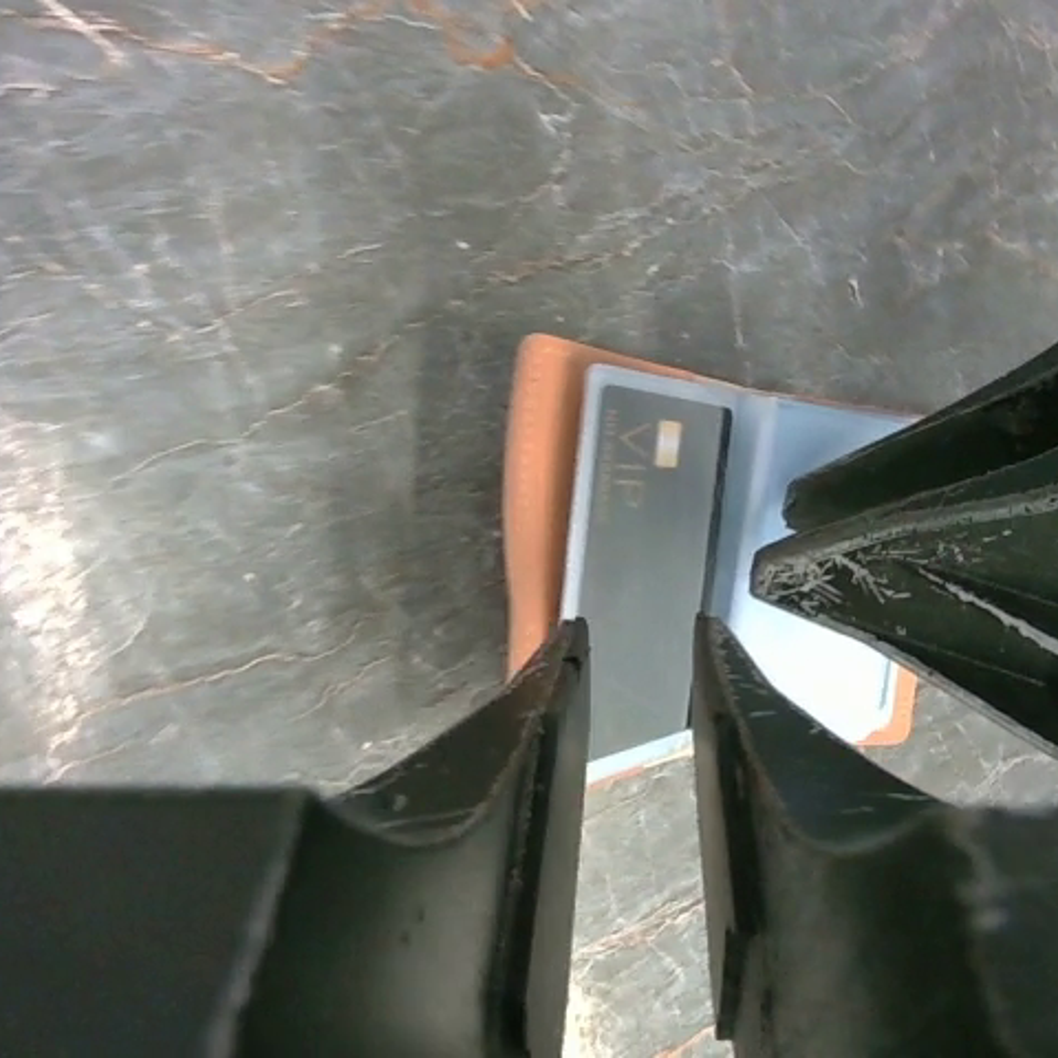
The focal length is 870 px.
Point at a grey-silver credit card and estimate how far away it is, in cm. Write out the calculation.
Position in the image: (660, 452)
Opposite edges: (616, 753), (663, 395)
Size in the image = sqrt((663 - 616)**2 + (753 - 395)**2) = 361 px
Real size ~ 9.7 cm
Depth = focal length * real size / size in the image = 870 * 9.7 / 361 = 23.4 cm
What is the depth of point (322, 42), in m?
0.189
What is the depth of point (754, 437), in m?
0.238
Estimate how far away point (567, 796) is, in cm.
11.1
